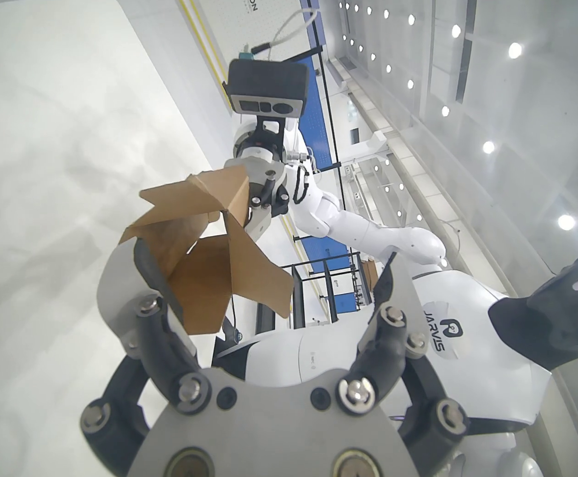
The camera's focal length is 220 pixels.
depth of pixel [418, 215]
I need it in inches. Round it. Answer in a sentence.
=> Pixel [418, 215] appears at a camera distance of 212 in.
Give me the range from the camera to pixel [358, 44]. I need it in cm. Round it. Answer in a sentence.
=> The camera is separated from pixel [358, 44] by 601 cm.
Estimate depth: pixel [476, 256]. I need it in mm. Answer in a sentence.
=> Measured from the camera, pixel [476, 256] is 4369 mm away.
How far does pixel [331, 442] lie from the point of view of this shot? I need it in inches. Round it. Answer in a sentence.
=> From where the picture was taken, pixel [331, 442] is about 2 in away.
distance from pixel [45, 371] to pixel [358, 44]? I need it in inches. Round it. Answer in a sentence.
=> The 3D distance between pixel [45, 371] and pixel [358, 44] comes to 327 in.
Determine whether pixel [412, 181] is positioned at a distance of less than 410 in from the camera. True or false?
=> True
